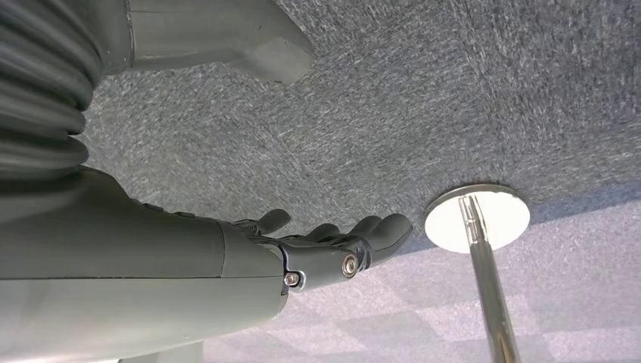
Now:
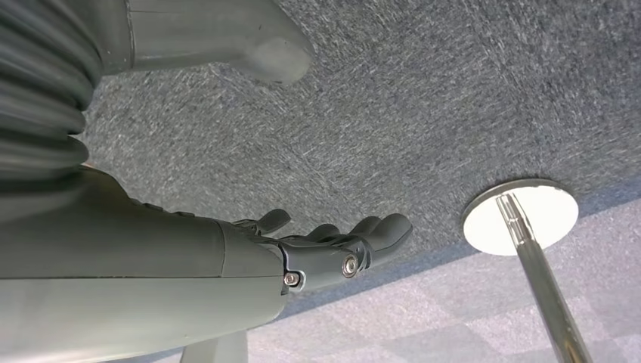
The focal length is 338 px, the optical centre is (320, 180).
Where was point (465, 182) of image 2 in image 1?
[432, 180]
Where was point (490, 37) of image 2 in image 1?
[473, 45]
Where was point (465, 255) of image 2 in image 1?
[423, 248]
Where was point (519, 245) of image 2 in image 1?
[473, 244]
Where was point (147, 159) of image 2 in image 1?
[116, 119]
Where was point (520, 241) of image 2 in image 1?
[474, 241]
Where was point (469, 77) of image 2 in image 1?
[448, 81]
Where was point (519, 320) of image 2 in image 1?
[464, 311]
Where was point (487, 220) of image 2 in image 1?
[448, 218]
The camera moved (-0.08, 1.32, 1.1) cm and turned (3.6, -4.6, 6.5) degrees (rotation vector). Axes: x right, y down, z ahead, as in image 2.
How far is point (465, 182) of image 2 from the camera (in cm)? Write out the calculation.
In image 1: (432, 180)
Lens distortion: small
Without the rotation = (432, 180) rotated by (-3.6, 4.6, -6.5) degrees = (464, 187)
Shift in y = 187 − 182 = 5 px, too small to triangulate
Estimated depth ≈ 89.1 cm
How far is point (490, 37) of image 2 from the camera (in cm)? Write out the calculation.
In image 1: (473, 45)
Lens distortion: small
Without the rotation = (473, 45) rotated by (-3.6, 4.6, -6.5) degrees = (487, 46)
Shift in y = 46 − 37 = 9 px, too small to triangulate
Estimated depth ≈ 63.7 cm
